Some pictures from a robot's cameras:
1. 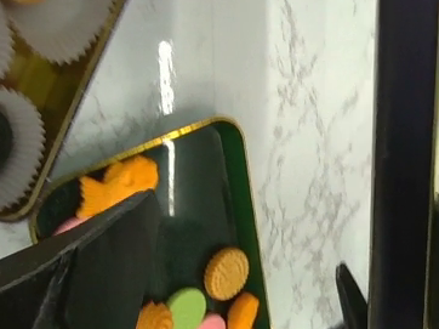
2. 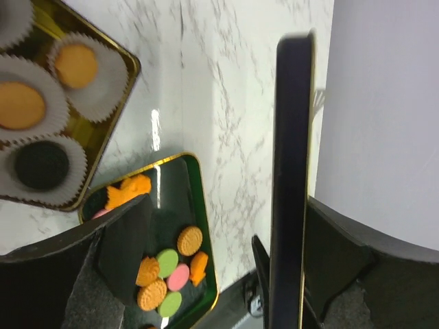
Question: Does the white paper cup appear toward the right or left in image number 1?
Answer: left

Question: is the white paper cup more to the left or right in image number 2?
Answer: left

